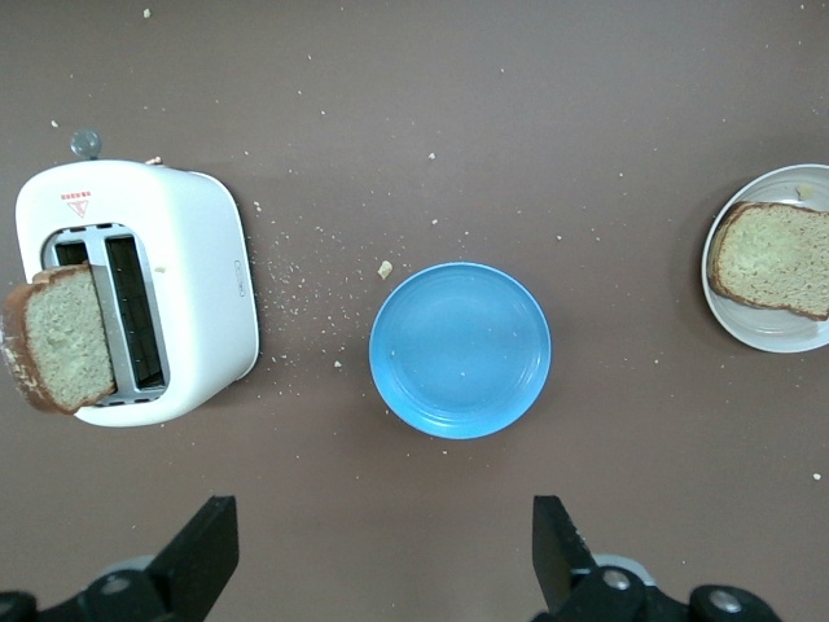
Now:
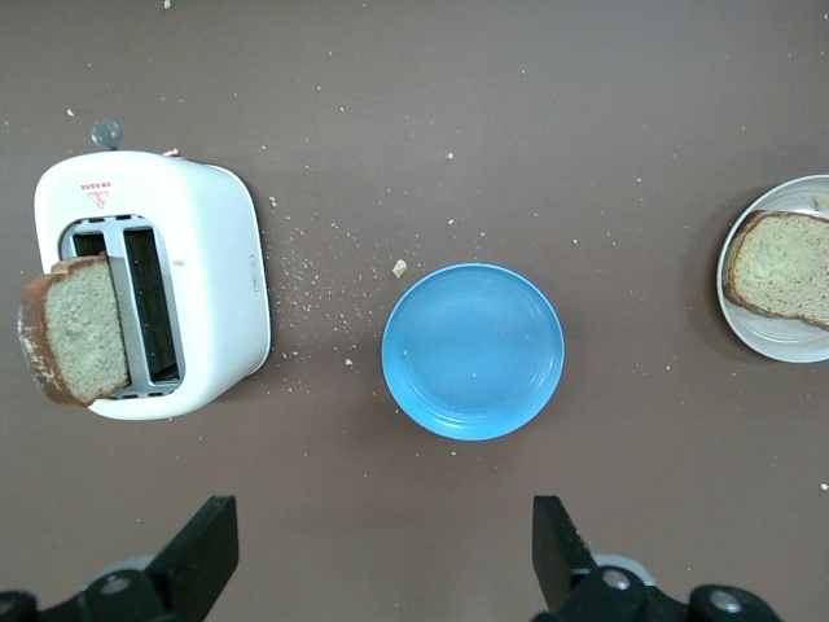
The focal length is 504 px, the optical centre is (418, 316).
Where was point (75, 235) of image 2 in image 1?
[57, 244]
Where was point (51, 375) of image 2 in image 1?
[33, 383]
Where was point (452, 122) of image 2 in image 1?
[433, 122]
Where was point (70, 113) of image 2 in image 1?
[54, 124]
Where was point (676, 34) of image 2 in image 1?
[654, 28]
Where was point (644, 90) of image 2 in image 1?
[623, 84]
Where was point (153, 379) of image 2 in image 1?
[139, 385]
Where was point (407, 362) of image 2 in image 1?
[395, 362]
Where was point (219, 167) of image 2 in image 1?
[202, 174]
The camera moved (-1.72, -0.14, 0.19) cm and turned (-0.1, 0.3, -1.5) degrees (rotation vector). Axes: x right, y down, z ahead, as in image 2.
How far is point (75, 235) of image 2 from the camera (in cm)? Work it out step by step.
In image 1: (57, 244)
Lens distortion: small
Corrected for the turn = (57, 244) rotated by (0.1, -0.3, 1.5) degrees = (55, 233)
Shift in x = 55 - 75 = -20 px
Pixels from centre = 55 - 418 = -363 px
Depth = (focal length × move right - pixels from centre × move ahead) / shift = (504 × (-1.72) - (-363) × 0.19) / (-20) = (-866.88 - (-68.97)) / (-20) = -797.91 / (-20) = 39.9 cm
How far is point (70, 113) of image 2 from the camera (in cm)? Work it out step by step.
In image 1: (54, 124)
Lens distortion: small
Corrected for the turn = (54, 124) rotated by (0.1, -0.3, 1.5) degrees = (55, 113)
Shift in x = 55 - 70 = -15 px
Pixels from centre = 55 - 418 = -363 px
Depth = (focal length × move right - pixels from centre × move ahead) / shift = (504 × (-1.72) - (-363) × 0.19) / (-15) = (-866.88 - (-68.97)) / (-15) = -797.91 / (-15) = 53.2 cm
